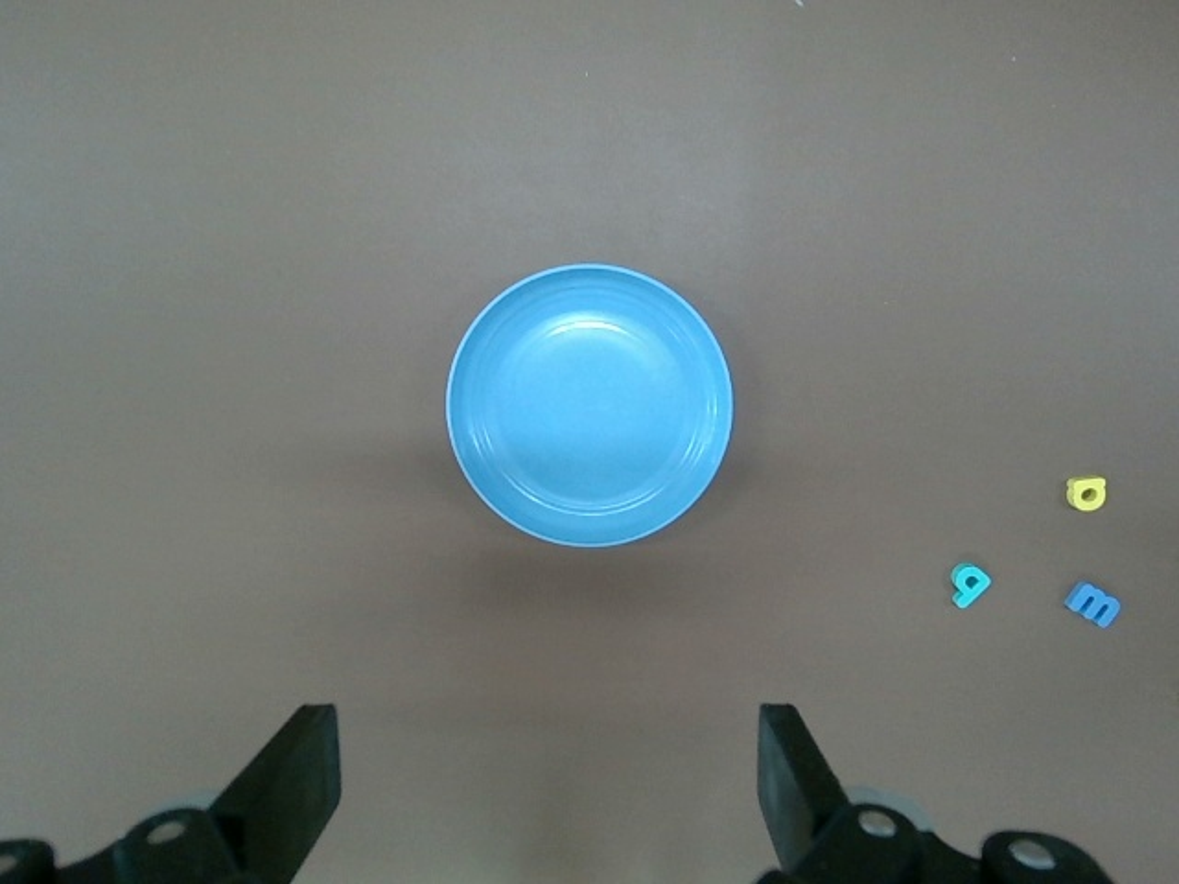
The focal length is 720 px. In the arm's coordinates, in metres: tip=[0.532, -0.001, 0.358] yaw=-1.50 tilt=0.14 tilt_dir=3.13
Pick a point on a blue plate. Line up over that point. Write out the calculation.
Blue plate: at (590, 407)
Going straight down, the gripper lands at: (586, 424)
Offset right in the picture ≈ 0.003 m
Offset up in the picture ≈ 0.012 m
Picture right, in the arm's axes = (cos(yaw), sin(yaw)) = (cos(-1.50), sin(-1.50)) = (0.071, -0.997)
Picture up, in the arm's axes = (-sin(yaw), cos(yaw)) = (0.997, 0.071)
Move = offset right × picture right + offset up × picture up = 0.003 × (0.071, -0.997) + 0.012 × (0.997, 0.071) = (0.012, -0.002) m
Target = tip + move = (0.532, -0.001) + (0.012, -0.002) = (0.544, -0.003) m
Distance to move = √(0.012² + (-0.002)²) = 0.012 m
Already lined up (within 0.02 m)? 0.012 < 0.02, so yes
